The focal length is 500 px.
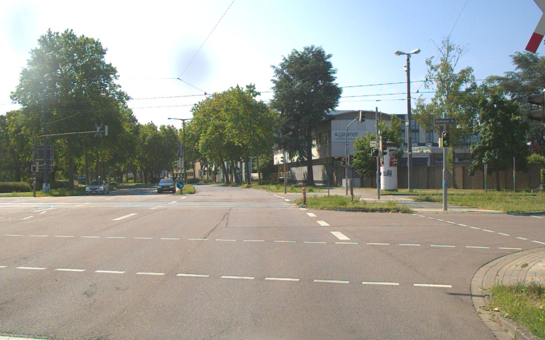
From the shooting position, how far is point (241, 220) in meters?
16.8

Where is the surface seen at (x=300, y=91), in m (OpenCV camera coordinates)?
(3.57, -9.64, 65.02)

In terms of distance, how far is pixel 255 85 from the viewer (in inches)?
2496

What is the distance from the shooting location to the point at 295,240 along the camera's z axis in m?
11.5

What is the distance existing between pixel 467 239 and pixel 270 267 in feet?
19.0

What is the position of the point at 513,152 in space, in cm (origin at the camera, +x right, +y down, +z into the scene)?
(2047, -144, 4231)

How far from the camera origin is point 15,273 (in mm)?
7800

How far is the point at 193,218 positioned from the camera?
56.6ft

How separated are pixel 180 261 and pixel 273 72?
62.2 metres

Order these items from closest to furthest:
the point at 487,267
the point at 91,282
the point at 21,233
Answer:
the point at 91,282, the point at 487,267, the point at 21,233

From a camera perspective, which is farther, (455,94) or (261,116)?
(261,116)

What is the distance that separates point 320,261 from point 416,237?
4.08 meters

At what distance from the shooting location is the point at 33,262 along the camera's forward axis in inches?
346

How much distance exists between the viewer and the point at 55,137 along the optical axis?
55543mm

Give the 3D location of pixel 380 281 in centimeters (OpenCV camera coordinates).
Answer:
(155, 152, 717)

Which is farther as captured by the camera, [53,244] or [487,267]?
[53,244]

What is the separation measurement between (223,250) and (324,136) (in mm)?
60264

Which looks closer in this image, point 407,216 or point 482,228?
point 482,228

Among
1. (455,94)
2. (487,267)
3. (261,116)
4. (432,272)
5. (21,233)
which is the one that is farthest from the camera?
(261,116)

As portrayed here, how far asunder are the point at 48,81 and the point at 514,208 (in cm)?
5184

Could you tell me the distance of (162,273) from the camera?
306 inches

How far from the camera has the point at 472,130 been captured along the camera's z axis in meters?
44.1

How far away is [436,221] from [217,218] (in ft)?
23.6
